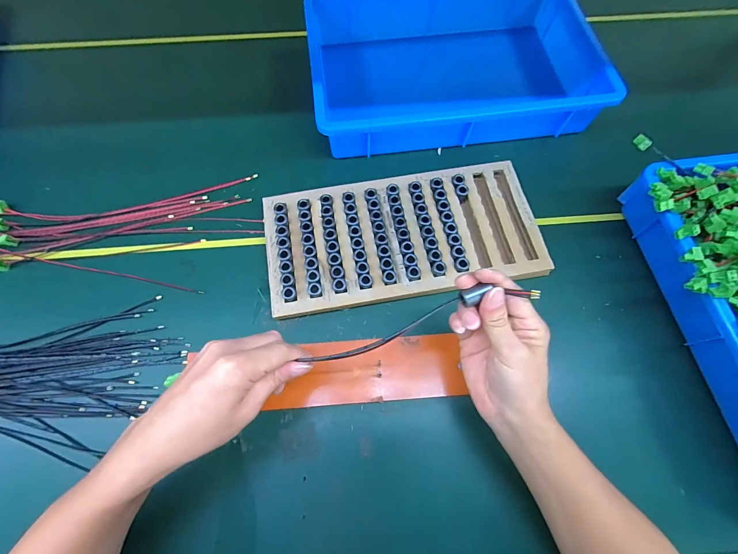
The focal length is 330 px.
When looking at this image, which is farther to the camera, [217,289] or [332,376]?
[217,289]

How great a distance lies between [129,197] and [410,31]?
557mm

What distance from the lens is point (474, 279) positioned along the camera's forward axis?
29.9 centimetres

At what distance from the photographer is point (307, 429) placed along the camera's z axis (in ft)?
1.254

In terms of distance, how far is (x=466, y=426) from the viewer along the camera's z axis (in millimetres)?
369

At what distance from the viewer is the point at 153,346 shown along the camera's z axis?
0.413 m

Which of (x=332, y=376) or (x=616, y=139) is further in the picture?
(x=616, y=139)

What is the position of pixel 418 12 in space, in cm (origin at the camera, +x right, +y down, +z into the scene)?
(8.5, -45.7, 57.8)

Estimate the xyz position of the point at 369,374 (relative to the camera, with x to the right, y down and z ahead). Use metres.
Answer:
(0.001, 0.114, 0.392)

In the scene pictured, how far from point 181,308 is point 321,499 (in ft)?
0.934

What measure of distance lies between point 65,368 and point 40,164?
1.054 feet

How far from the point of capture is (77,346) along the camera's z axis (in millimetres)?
411

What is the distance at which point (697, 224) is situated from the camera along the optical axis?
14.55 inches

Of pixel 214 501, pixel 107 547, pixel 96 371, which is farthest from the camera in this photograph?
pixel 96 371

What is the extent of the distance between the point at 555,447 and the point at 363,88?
55.6cm

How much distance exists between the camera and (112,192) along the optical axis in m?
0.527

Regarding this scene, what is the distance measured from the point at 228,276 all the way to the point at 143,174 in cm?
25.6

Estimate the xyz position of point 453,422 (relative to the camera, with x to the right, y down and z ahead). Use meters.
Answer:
(0.094, 0.163, 0.373)

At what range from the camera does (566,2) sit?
1.750ft

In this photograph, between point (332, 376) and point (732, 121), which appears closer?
point (332, 376)

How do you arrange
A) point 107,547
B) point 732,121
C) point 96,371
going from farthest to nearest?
point 732,121
point 96,371
point 107,547

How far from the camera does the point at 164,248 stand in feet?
1.521

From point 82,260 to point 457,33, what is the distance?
0.725 metres
